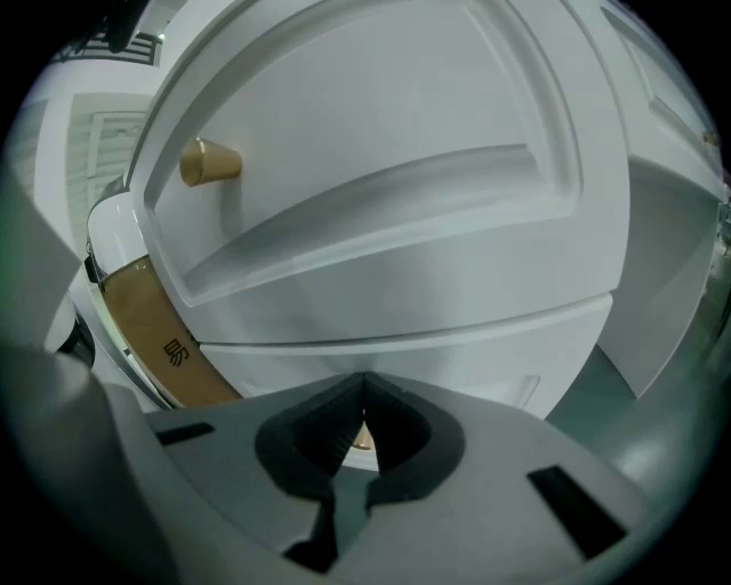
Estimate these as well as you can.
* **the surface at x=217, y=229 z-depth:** 3.1 inches.
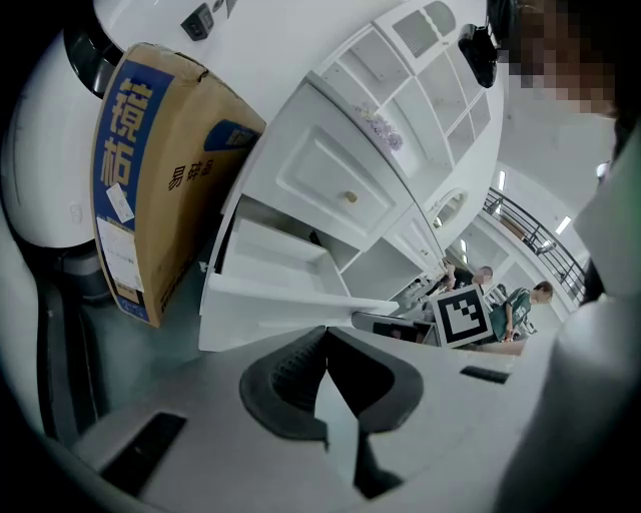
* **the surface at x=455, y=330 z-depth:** 5.0 inches.
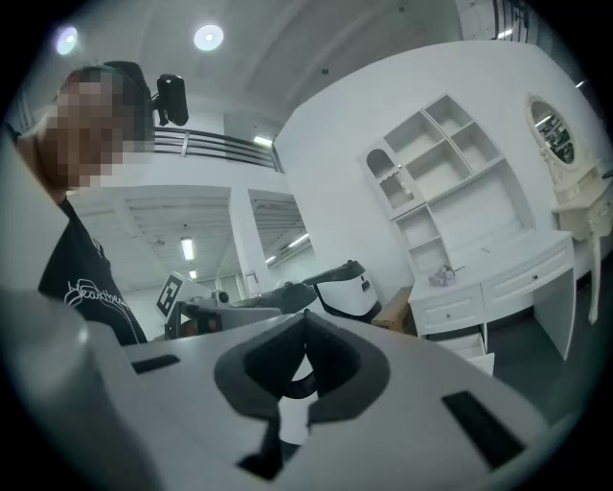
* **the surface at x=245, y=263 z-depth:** 54.4 inches.
